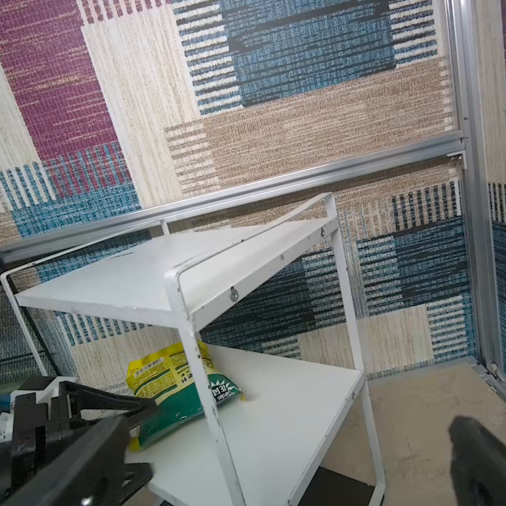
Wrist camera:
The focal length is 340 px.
Operator question: is the bag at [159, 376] on the right of the gripper?
Options: No | Yes
No
Tell me the along-axis distance from the gripper's tips to the bag.
Options: 25.3 cm | 13.4 cm
25.3 cm
